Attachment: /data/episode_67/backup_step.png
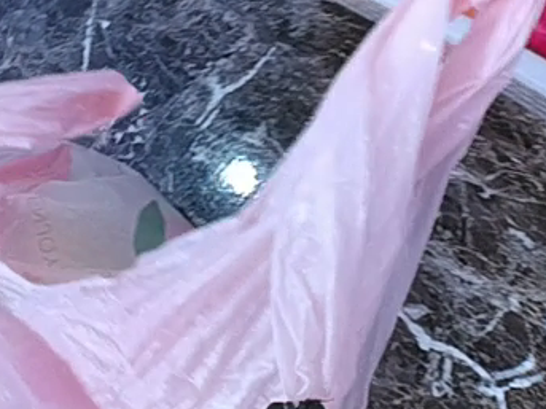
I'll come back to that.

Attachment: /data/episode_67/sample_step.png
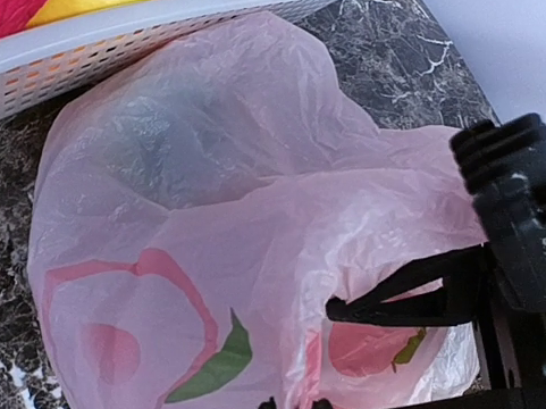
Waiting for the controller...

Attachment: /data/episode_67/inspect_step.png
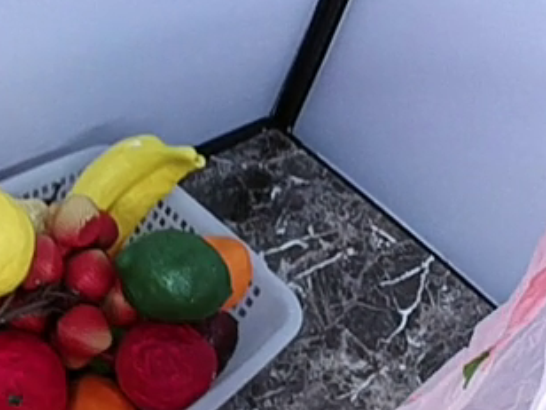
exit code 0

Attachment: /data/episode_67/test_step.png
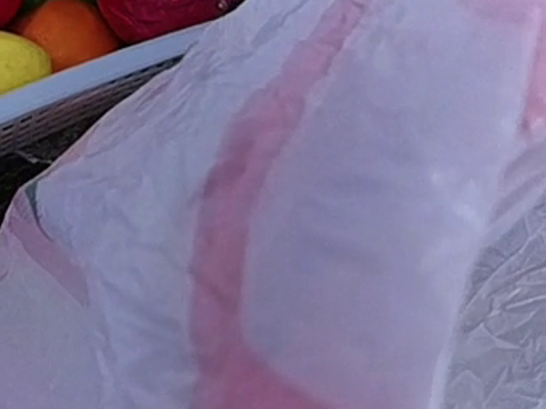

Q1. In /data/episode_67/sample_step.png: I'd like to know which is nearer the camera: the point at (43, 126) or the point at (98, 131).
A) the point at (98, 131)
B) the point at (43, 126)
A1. A

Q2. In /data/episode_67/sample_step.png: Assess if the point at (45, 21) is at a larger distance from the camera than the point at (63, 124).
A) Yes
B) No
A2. B

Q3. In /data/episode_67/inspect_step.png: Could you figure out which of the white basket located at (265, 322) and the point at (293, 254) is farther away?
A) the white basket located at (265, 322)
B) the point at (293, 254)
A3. B

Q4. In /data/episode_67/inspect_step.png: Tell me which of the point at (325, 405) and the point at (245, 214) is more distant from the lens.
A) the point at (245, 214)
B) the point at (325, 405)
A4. A

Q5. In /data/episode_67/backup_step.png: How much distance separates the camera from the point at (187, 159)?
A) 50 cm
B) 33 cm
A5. B

